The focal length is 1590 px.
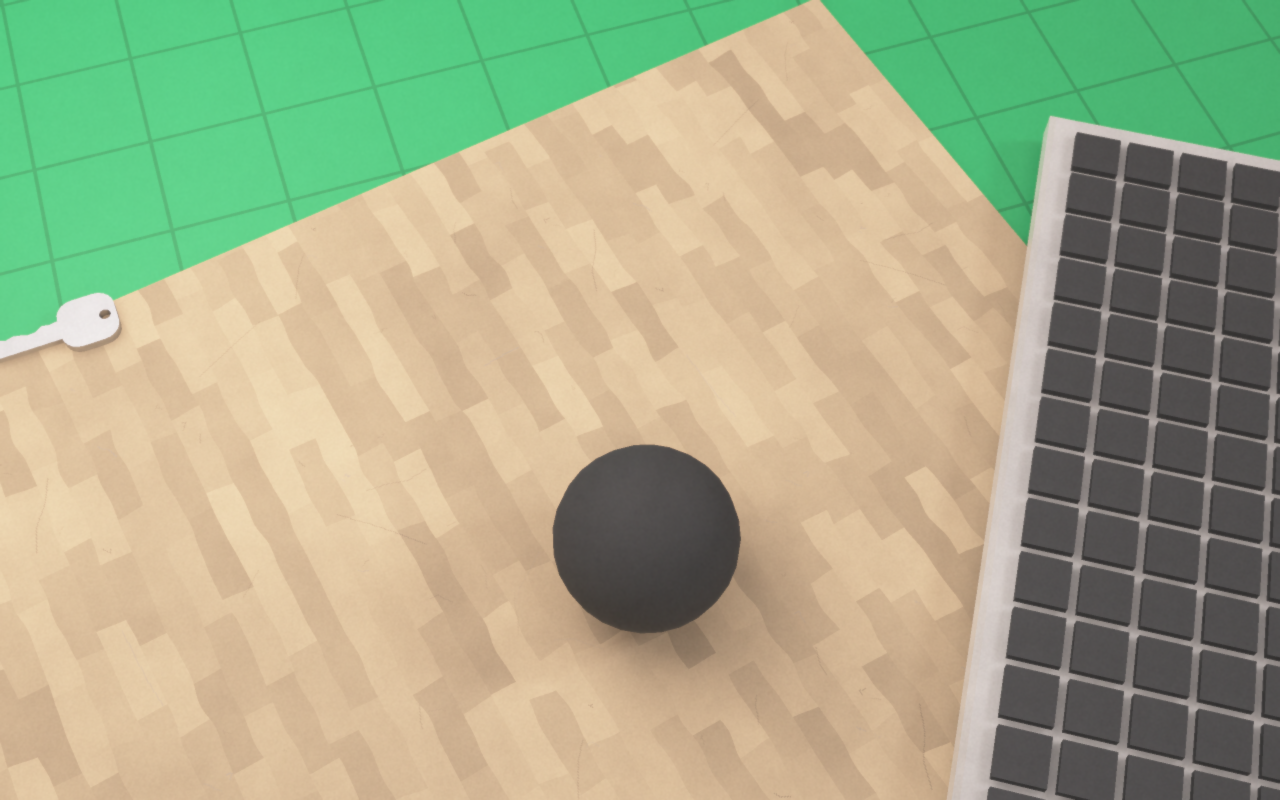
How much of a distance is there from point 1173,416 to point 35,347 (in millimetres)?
380

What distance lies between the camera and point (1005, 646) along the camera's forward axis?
1.571 ft

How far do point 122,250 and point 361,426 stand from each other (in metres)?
0.12

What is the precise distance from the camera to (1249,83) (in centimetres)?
61.2

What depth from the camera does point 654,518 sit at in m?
0.45

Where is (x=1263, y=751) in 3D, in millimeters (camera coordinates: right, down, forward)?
(181, 102, 461)

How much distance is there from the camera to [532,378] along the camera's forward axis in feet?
1.77

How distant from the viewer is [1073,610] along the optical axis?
48.5 centimetres

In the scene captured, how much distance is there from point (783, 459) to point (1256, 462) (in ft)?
0.50

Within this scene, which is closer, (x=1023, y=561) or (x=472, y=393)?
(x=1023, y=561)

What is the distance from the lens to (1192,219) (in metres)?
0.56

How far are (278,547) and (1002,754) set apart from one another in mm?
232

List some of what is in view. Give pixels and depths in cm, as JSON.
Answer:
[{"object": "ball", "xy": [646, 538], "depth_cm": 45.0}]

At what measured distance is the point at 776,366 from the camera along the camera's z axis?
54.3 centimetres

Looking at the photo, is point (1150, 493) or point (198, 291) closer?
point (1150, 493)

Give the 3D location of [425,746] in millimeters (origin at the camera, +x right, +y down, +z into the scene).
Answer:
(-64, 104, 474)

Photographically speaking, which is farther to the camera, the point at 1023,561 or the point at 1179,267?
the point at 1179,267

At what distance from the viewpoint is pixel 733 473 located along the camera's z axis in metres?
0.52
